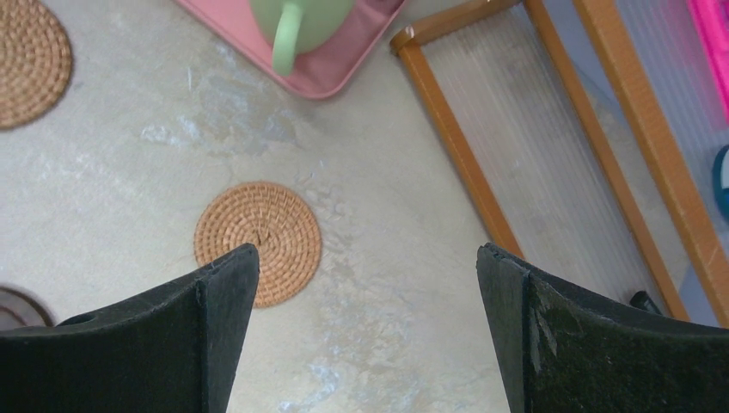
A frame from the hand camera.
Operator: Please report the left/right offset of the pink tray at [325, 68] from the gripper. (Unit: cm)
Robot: left 3.9
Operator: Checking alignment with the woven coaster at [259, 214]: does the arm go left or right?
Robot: left
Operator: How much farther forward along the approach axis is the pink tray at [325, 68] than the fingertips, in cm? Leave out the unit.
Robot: 22.3
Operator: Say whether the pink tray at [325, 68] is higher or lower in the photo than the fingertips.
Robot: higher
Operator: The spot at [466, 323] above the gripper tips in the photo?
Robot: no
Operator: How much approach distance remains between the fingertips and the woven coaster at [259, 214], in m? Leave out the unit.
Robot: 0.104
